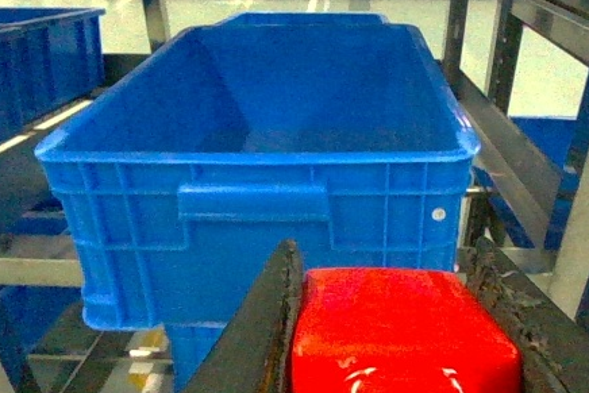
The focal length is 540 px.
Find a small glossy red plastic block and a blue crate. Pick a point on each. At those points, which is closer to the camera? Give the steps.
Small glossy red plastic block: pixel (403, 363), depth ≈ 7.1 cm
Blue crate: pixel (327, 138), depth ≈ 79.9 cm
Compare the depths: 7.1 < 79.9
Closer: small glossy red plastic block
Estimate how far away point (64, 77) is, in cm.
108.3
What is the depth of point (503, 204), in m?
0.719
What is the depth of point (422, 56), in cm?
63.5
